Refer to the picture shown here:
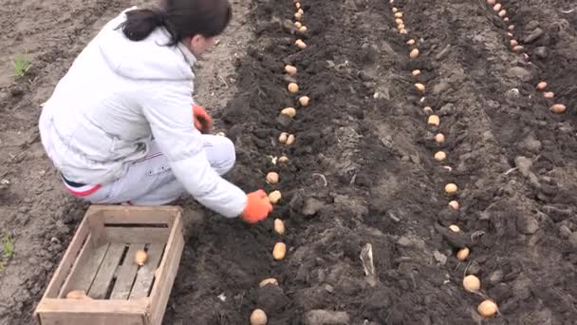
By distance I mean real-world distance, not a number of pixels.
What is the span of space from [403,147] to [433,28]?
1.86 meters

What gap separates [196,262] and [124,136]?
81 cm

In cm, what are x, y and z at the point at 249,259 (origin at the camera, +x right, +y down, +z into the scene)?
(-22, 55, 311)

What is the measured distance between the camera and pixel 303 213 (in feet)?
11.0

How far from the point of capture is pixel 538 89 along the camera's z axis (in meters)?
4.48

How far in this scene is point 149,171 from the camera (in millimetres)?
3051

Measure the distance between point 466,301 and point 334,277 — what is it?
693mm

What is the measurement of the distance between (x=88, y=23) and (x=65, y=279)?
138 inches

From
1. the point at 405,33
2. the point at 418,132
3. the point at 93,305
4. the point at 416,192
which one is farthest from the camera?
the point at 405,33

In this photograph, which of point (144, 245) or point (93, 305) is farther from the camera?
point (144, 245)

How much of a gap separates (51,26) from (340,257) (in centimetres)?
395

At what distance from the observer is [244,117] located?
13.4 ft

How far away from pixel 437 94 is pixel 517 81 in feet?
2.15

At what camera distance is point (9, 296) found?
9.52 ft

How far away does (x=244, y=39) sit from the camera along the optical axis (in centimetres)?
515

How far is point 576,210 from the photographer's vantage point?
328 cm

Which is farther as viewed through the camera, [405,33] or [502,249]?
[405,33]

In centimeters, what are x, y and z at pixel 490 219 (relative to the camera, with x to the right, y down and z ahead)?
(120, 34, 325)

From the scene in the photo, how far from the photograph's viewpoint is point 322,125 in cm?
401

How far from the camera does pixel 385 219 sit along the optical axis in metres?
3.28

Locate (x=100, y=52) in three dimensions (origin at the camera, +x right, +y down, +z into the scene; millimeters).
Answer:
(-914, -532, 2646)

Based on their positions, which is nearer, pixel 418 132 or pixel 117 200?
pixel 117 200

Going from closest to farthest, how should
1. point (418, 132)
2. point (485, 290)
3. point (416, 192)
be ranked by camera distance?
point (485, 290) → point (416, 192) → point (418, 132)
